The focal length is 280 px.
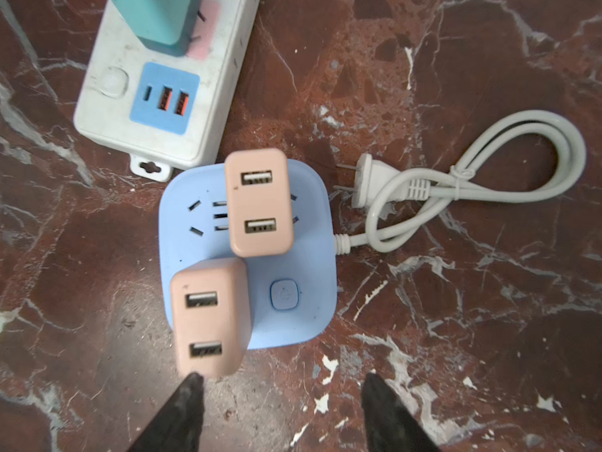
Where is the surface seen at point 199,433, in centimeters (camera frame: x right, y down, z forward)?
(-3.2, 6.2, 8.7)

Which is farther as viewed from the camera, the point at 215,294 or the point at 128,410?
the point at 128,410

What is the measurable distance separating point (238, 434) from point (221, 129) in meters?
0.185

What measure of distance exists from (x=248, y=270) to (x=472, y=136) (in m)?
0.168

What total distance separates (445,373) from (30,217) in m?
0.293

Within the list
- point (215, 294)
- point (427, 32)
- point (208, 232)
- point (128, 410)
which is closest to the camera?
point (215, 294)

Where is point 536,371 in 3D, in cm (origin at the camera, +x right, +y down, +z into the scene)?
(15.0, 8.7, 19.3)

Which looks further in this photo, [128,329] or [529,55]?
[529,55]

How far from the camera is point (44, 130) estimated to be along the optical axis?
18.0cm

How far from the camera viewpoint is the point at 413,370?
189mm

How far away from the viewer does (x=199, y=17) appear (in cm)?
15.7

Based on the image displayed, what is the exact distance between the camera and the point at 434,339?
190 millimetres

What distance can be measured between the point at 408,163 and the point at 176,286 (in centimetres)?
16.0

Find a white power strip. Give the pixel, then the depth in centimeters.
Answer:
(158, 117), 15.5 centimeters

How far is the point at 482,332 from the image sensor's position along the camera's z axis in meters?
0.192

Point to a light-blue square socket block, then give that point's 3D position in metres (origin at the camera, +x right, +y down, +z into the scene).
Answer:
(292, 320), at (-0.005, 0.049, 0.155)

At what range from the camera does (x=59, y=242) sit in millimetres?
178

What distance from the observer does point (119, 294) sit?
0.179 meters

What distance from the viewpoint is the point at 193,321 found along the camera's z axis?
107 mm
